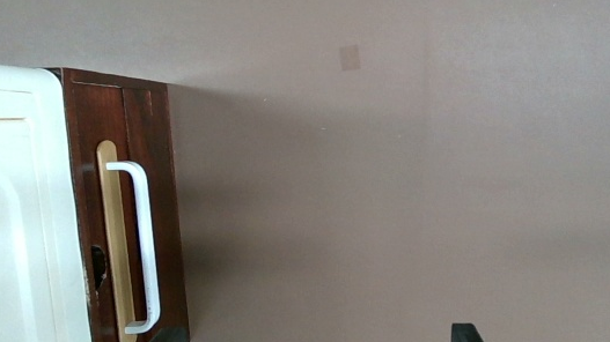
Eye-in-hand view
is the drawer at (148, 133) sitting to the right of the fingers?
nope
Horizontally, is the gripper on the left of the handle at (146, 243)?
nope
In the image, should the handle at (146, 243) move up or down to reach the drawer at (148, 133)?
up
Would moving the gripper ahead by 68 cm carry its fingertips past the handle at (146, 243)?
yep
